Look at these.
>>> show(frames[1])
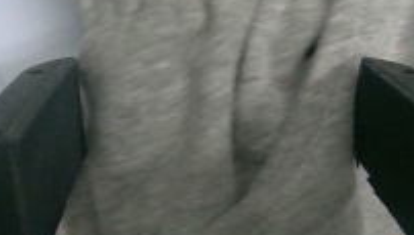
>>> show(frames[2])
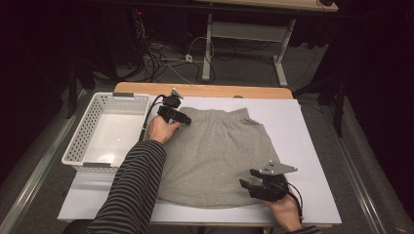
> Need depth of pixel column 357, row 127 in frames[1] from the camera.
102 mm
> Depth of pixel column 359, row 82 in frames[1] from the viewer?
101 mm
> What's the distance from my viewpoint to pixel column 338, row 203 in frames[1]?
99 mm
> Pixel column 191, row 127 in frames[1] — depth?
98 mm
